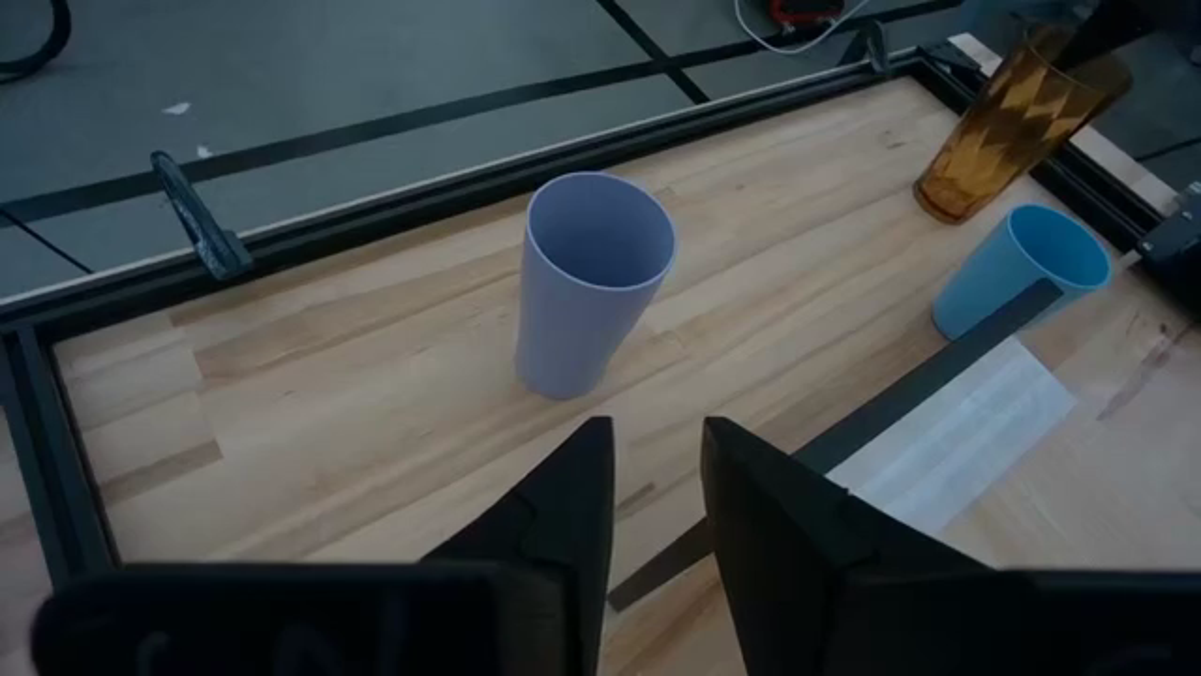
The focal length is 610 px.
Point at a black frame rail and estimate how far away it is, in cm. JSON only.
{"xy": [102, 301], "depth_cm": 34.3}
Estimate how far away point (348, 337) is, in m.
0.382
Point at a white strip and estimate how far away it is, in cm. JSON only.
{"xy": [931, 462], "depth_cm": 24.9}
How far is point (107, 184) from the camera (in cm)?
138.8
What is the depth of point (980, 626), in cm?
3.9
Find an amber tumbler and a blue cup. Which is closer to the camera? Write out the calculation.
Amber tumbler: at (1040, 102), depth ≈ 47.4 cm
Blue cup: at (1010, 252), depth ≈ 42.4 cm
Depths: 42.4 < 47.4
Closer to the camera: blue cup
